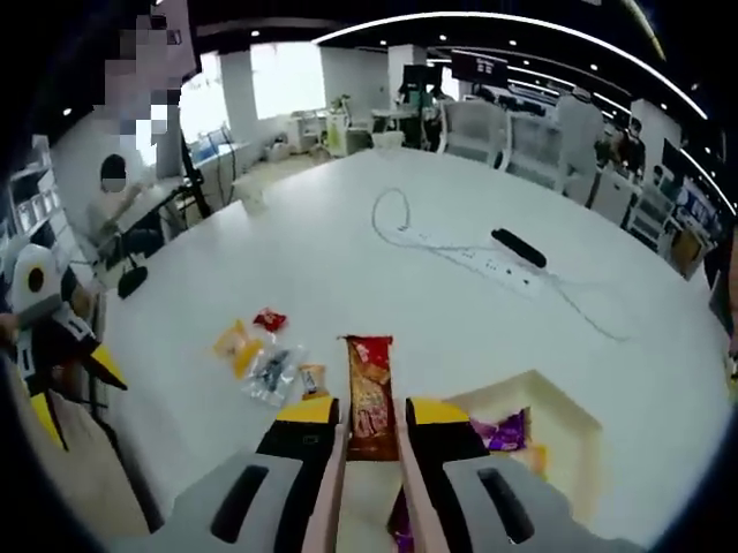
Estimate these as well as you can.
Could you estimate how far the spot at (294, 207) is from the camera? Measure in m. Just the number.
0.523
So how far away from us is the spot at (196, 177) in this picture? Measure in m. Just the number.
0.614
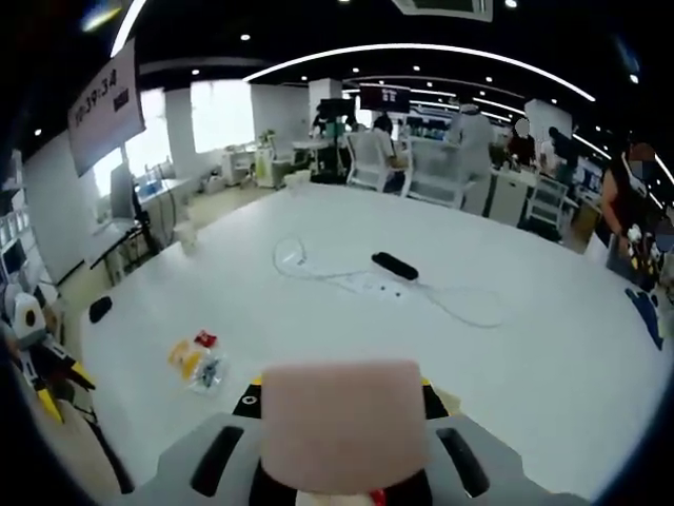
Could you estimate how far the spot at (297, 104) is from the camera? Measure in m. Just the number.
5.259
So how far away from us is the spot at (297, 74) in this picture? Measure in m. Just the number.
4.238
